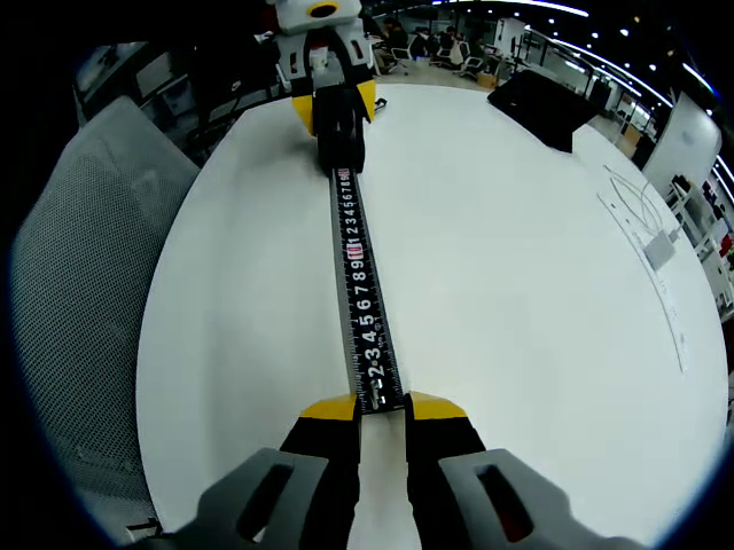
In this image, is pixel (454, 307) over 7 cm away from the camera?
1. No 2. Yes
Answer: 2. Yes
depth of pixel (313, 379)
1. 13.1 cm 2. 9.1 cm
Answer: 1. 13.1 cm
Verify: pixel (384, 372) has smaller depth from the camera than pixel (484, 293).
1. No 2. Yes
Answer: 2. Yes
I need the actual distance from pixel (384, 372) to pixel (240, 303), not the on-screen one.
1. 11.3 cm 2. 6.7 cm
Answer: 1. 11.3 cm
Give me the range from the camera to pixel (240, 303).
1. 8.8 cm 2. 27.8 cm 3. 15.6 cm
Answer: 3. 15.6 cm
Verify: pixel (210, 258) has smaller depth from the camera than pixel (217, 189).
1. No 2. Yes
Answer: 2. Yes
